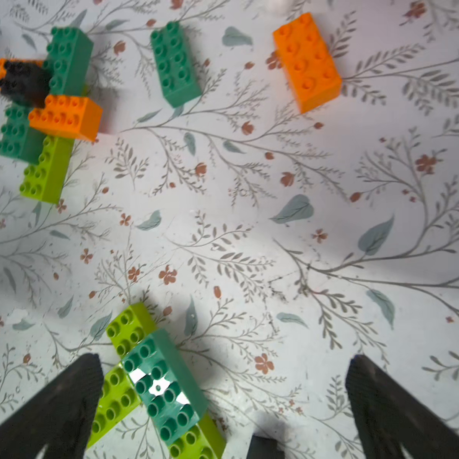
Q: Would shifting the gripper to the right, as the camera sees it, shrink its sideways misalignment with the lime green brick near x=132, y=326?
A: no
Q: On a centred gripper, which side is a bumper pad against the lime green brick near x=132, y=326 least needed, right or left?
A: right
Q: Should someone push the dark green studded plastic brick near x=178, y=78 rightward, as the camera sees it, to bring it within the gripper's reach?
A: yes
